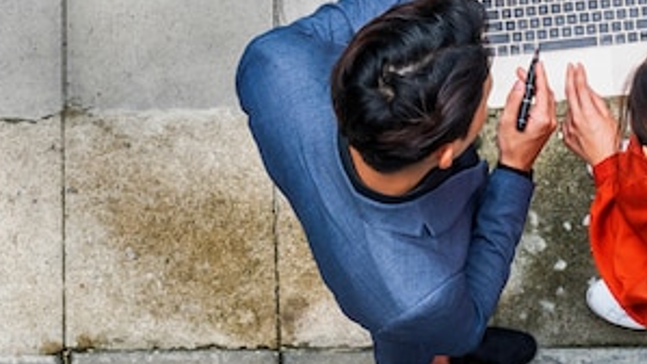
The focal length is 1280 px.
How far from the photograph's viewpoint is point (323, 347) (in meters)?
4.35

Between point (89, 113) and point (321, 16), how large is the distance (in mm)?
1459

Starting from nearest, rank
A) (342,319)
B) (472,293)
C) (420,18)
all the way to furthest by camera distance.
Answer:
1. (420,18)
2. (472,293)
3. (342,319)

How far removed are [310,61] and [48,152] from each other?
1.68 meters

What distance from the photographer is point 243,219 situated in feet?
14.3

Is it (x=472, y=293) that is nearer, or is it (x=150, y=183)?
(x=472, y=293)

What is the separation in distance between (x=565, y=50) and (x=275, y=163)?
893 millimetres

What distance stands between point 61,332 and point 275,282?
2.47 feet

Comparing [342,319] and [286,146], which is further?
[342,319]

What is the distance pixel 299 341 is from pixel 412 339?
1419mm

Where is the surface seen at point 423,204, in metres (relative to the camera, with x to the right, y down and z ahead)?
(0.22, 0.05, 2.80)

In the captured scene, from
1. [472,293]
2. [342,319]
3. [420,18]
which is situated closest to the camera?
[420,18]

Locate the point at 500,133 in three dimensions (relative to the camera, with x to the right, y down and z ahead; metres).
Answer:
(0.43, -0.12, 3.17)

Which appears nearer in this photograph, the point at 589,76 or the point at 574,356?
the point at 589,76

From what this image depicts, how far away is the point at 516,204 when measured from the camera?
3172 mm

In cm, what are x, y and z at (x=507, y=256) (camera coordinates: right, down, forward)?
(46, 19, 321)

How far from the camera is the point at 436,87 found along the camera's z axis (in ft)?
8.39

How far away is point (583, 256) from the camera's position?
438 cm

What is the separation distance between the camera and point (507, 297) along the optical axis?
172 inches

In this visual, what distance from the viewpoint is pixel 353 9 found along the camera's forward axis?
317 centimetres

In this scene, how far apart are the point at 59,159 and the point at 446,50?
6.98 feet

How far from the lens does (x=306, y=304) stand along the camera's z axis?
436 cm

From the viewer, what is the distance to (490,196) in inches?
125
